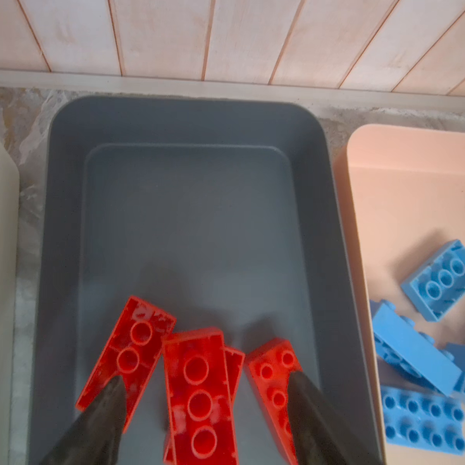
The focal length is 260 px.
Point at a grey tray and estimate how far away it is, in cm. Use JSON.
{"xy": [192, 207], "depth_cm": 20.3}
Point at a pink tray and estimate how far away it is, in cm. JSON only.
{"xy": [429, 188], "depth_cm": 23.7}
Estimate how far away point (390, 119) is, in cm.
25.1
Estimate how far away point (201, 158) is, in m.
0.213
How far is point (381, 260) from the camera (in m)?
0.215
